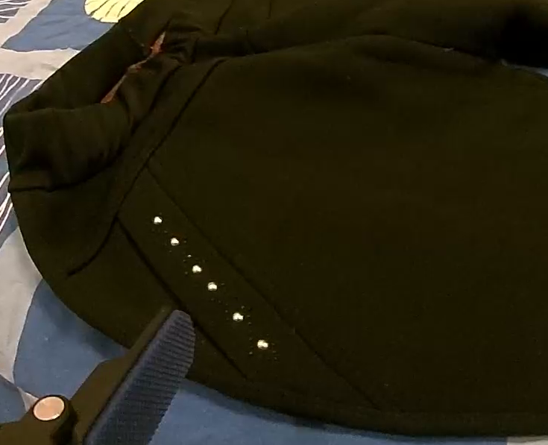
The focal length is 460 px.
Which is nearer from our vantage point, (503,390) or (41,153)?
(503,390)

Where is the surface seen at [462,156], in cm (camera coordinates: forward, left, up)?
(22.9, -10.0, 3.5)

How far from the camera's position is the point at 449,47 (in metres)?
0.260

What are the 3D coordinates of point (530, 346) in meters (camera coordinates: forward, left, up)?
(0.169, -0.106, -0.056)

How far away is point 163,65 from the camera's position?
0.295 meters

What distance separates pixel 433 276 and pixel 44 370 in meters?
0.191

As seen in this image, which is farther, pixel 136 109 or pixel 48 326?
pixel 136 109

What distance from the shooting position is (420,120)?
0.244m

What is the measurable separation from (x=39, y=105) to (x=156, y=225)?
10.8cm

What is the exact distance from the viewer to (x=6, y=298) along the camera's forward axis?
8.67 inches

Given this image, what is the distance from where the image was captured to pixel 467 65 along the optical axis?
25.8cm

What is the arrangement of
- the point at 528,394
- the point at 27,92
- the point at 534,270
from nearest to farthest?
the point at 528,394 < the point at 534,270 < the point at 27,92

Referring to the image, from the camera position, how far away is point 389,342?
178 millimetres

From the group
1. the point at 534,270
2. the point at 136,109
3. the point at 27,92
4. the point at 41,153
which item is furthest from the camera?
the point at 27,92

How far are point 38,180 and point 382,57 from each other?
21.1 cm

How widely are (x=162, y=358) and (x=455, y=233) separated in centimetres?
15.4

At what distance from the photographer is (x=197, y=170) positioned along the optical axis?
0.771 feet

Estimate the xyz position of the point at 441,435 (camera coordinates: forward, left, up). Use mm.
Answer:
(160, -62, -87)

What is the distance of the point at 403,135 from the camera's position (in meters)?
0.239

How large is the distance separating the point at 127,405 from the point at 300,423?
0.108m

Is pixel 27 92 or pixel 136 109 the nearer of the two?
pixel 136 109

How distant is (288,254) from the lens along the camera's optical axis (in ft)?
0.672

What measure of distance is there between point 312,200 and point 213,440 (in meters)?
0.120
